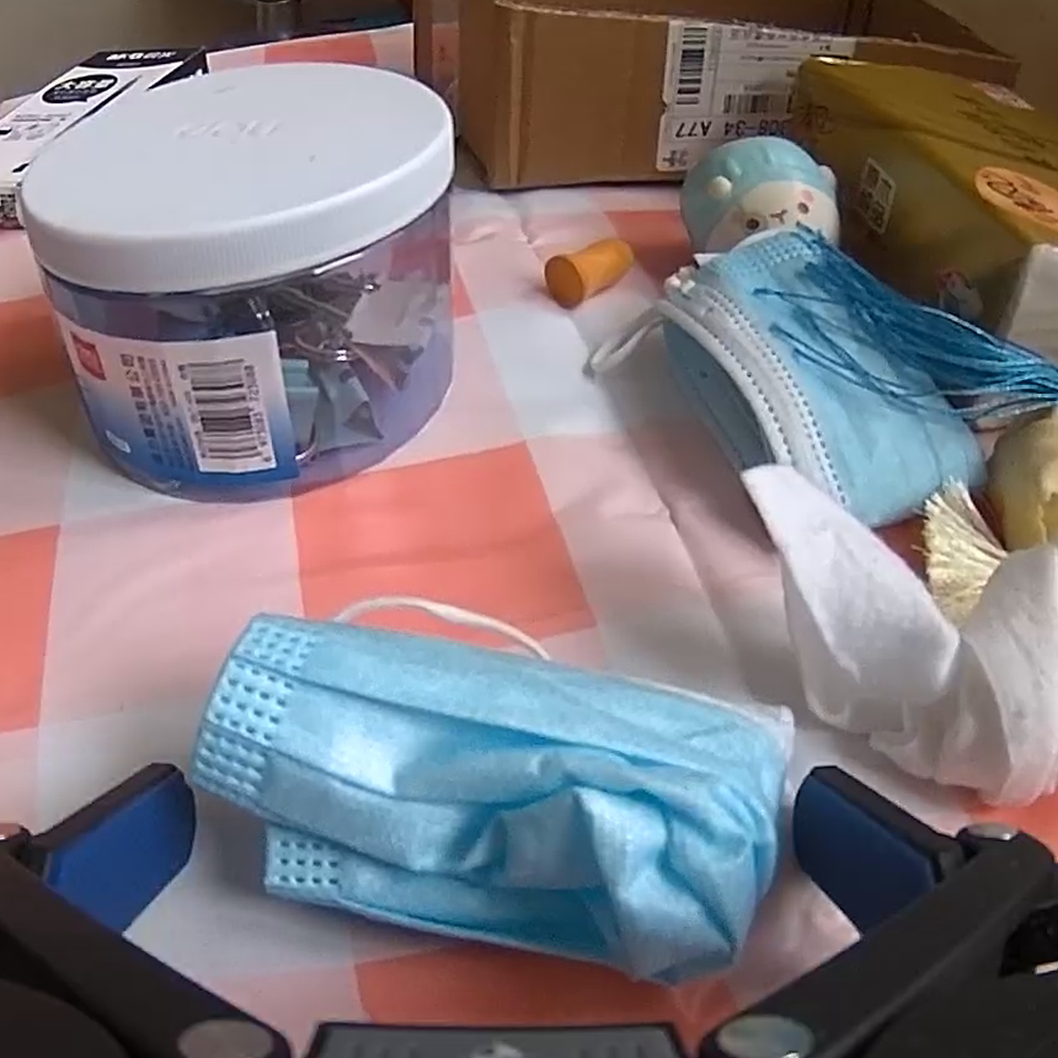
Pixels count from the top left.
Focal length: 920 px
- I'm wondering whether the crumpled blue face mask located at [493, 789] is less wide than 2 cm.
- No.
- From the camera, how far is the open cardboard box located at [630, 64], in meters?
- Roughly 0.271 m.
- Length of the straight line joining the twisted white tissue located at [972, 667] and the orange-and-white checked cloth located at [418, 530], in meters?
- Roughly 0.116 m.
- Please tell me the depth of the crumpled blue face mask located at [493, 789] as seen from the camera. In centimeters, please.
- Roughly 12.2 cm.
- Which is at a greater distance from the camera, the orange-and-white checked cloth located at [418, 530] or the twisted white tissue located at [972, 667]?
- The orange-and-white checked cloth.
